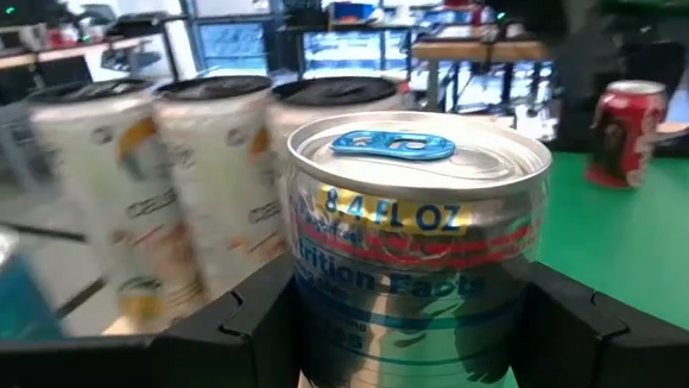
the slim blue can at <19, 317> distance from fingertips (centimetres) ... 9.8
